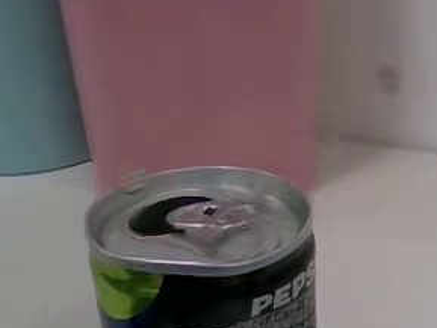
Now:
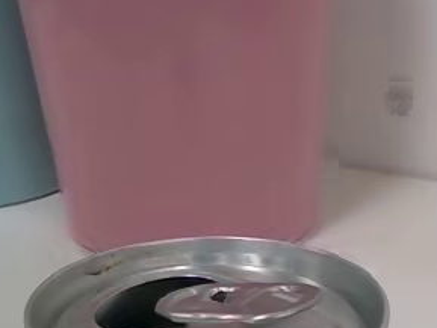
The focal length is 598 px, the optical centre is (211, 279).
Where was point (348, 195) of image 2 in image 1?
[342, 163]
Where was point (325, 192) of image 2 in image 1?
[322, 161]
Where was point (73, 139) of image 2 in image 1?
[102, 107]
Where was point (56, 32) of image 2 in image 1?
[90, 16]
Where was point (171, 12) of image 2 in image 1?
out of view
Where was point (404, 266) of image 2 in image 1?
[382, 217]
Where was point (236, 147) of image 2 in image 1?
[237, 112]
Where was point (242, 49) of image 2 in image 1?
[241, 29]
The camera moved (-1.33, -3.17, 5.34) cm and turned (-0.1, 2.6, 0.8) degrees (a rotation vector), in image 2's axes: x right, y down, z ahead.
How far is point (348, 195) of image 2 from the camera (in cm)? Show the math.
Match in image 1: (342, 163)
Lens distortion: small
Without the rotation = (342, 163) rotated by (0.1, -2.6, -0.8) degrees = (312, 161)
Disparity in x = 312 - 348 = -36 px
Pixels from centre = 312 - 211 = 101 px
Depth = (focal length * move right - pixels from centre * move ahead) / disparity = (598 * (-1.33) - 101 * 5.34) / (-36) = (-795.34 - 539.34) / (-36) = -1334.68 / (-36) = 37.1 cm
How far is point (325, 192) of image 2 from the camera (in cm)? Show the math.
Match in image 1: (322, 161)
Lens distortion: small
Without the rotation = (322, 161) rotated by (0.1, -2.6, -0.8) degrees = (293, 159)
Disparity in y = 159 - 192 = -33 px
Pixels from centre = 159 - 279 = -120 px
Depth = (focal length * move down - pixels from centre * move ahead) / disparity = (598 * (-3.17) - (-120) * 5.34) / (-33) = (-1895.66 - (-640.8)) / (-33) = -1254.86 / (-33) = 38.0 cm
